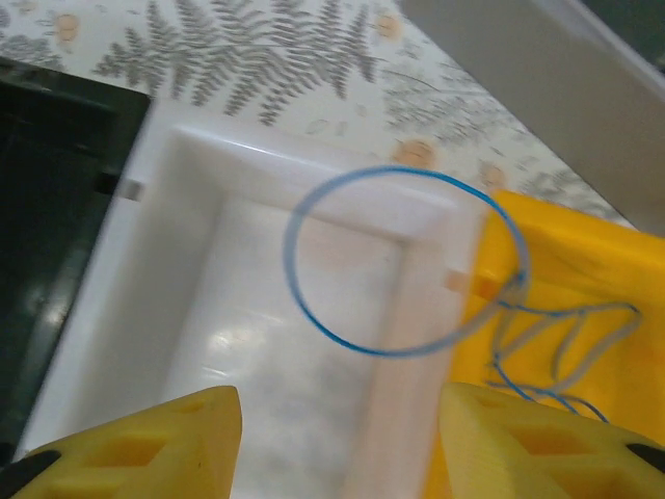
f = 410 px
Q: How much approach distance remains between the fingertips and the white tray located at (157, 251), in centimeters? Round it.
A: Approximately 7 cm.
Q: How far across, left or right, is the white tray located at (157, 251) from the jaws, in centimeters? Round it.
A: Left by 7 cm.
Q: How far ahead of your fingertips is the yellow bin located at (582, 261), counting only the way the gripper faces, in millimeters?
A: Approximately 66 mm.
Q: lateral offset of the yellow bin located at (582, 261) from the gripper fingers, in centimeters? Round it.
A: Right by 9 cm.
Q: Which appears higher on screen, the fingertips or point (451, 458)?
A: The fingertips.
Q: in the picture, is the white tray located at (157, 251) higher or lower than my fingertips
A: Higher.
